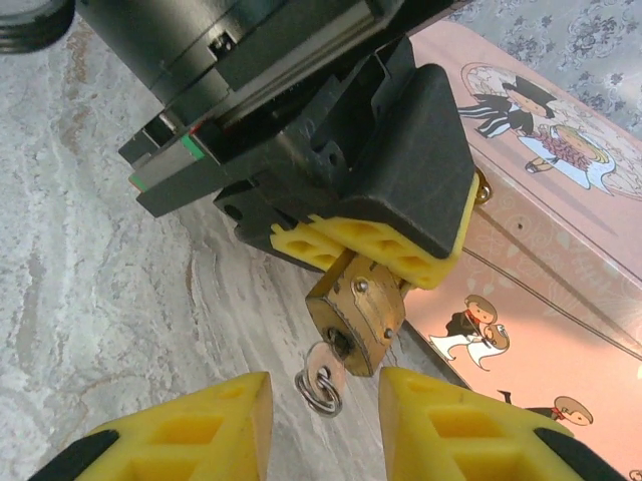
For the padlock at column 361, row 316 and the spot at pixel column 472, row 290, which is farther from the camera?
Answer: Between the padlock at column 361, row 316 and the spot at pixel column 472, row 290, the more distant from the lens is the spot at pixel column 472, row 290.
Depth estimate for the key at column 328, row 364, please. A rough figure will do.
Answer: The distance between the lens and the key at column 328, row 364 is 112 mm.
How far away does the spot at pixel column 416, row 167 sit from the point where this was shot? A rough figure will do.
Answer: In this image, the depth of the spot at pixel column 416, row 167 is roughly 97 mm.
